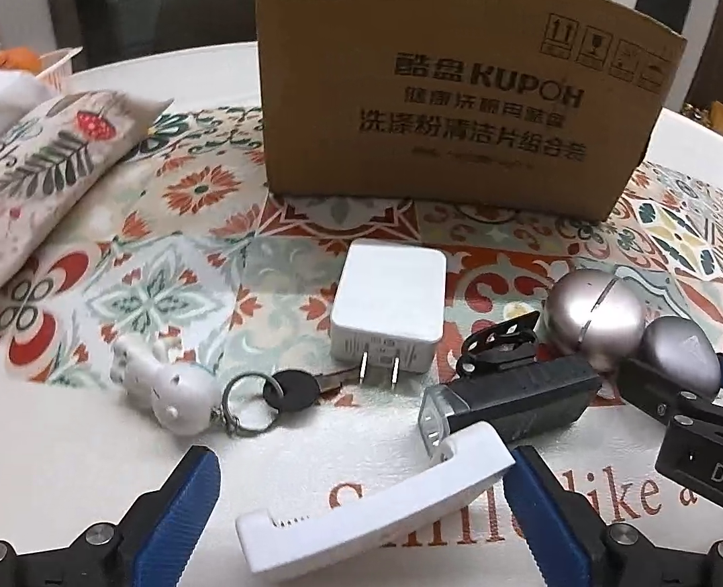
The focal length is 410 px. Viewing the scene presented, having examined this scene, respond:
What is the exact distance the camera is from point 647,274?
0.743 ft

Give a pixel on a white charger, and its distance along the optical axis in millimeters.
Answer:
(390, 300), 163 millimeters

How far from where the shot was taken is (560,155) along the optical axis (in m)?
0.22

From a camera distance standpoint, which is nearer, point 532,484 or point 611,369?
point 532,484

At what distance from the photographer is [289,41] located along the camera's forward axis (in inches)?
6.60

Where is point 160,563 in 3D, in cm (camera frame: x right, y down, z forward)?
(-4.2, 5.5, 6.4)

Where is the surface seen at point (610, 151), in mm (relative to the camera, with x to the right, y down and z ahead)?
(150, -91, 209)

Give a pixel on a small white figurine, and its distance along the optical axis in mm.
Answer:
(164, 391), 129 mm

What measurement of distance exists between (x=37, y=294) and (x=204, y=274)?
0.11 m

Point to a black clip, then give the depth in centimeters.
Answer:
(500,341), 16.4 centimeters

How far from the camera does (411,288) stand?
16.9 centimetres

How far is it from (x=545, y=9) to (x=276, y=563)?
0.24 metres

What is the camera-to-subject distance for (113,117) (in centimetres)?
25.5

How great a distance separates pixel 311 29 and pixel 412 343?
15.0 cm

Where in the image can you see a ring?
(227, 418)

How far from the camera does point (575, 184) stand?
0.23m

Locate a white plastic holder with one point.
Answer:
[372, 512]

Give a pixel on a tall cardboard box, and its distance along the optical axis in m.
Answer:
(453, 106), 0.196 m

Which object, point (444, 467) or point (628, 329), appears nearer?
point (444, 467)

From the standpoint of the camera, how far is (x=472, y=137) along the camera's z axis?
211 mm

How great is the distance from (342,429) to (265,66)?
0.561 feet

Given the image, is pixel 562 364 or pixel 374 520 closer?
pixel 374 520

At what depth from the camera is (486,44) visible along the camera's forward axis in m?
0.17
